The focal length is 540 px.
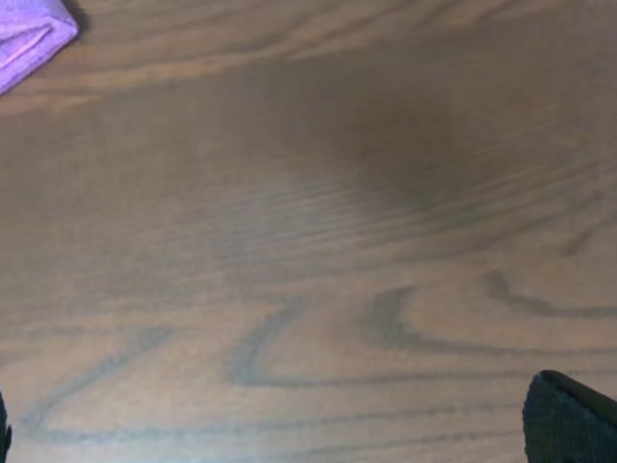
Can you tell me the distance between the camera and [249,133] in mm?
379

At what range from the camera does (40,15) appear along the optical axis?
37.3cm

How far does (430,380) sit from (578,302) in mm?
103

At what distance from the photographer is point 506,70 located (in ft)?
1.278

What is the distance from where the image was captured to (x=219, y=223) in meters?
0.362

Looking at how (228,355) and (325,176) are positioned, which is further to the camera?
(325,176)

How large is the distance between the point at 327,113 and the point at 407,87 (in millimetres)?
60

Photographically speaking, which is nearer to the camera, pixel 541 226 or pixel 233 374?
pixel 233 374

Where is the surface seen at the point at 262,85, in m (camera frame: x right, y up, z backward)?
(-0.034, 0.106, -0.388)

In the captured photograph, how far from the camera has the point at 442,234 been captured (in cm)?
35.9

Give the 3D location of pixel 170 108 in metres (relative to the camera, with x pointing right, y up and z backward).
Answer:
(-0.102, 0.090, -0.384)

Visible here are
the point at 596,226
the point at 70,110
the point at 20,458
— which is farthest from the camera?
the point at 70,110

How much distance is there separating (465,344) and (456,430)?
5.1cm

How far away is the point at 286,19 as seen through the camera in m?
0.403

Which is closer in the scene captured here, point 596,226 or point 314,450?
point 314,450

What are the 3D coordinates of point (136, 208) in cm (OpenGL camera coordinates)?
(-12.0, 1.6, -36.5)

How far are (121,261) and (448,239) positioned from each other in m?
0.217

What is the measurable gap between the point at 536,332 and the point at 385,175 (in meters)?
0.135

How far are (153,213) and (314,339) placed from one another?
0.138 metres

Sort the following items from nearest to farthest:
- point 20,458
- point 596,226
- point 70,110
1. point 20,458
2. point 596,226
3. point 70,110

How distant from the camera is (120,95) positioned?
387 mm

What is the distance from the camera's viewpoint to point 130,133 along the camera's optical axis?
37.9cm

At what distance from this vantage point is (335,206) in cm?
36.4
